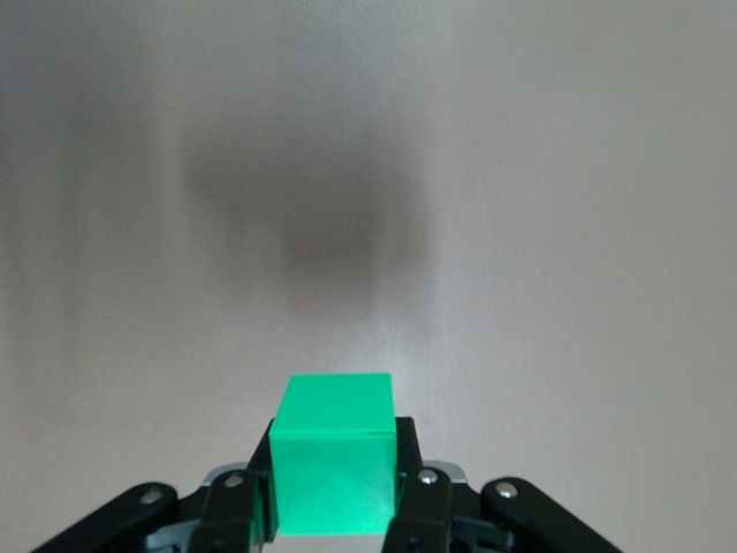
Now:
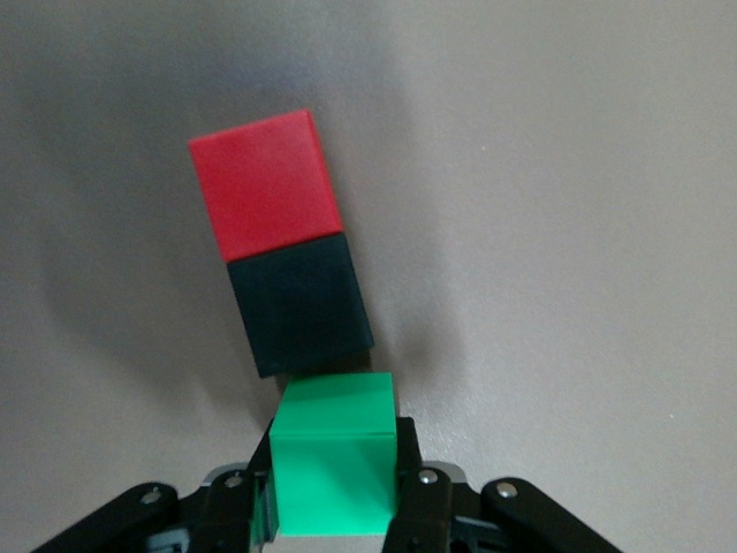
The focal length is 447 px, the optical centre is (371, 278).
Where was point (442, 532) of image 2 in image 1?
on the gripper
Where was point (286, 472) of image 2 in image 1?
moved
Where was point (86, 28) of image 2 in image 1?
out of view
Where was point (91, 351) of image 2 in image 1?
out of view
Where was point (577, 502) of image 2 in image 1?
out of view
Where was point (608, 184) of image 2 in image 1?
out of view
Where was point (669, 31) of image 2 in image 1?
out of view
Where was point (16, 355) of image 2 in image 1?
out of view
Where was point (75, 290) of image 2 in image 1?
out of view
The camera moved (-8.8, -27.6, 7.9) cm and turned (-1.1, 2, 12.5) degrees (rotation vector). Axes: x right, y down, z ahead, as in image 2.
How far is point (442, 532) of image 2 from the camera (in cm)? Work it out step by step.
Match in image 1: it moves with the camera, so can't triangulate
Depth ≈ 8.8 cm
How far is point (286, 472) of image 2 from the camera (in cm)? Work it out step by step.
Match in image 1: it moved, so can't triangulate
Depth ≈ 12.1 cm
